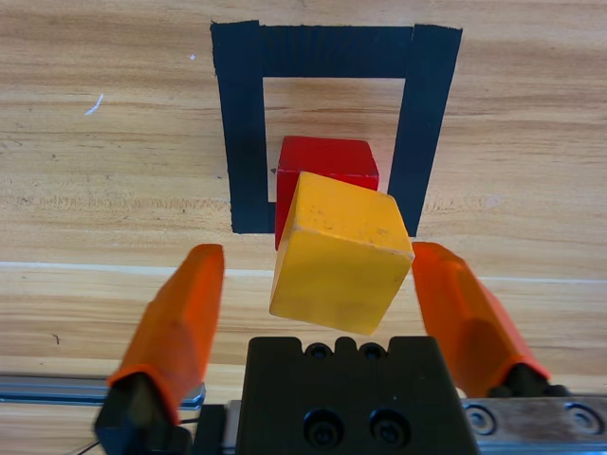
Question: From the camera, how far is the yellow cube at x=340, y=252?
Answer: 115 millimeters.

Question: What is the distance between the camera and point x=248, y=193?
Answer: 195 millimeters.

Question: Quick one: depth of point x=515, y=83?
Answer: 160 millimeters.

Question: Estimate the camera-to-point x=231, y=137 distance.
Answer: 178 millimeters.

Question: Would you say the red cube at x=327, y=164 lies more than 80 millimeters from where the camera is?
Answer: Yes.

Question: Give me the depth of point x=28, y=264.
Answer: 227 millimeters.

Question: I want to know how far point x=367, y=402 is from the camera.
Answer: 69 millimeters.

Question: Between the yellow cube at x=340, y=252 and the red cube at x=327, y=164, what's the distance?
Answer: 49 millimeters.

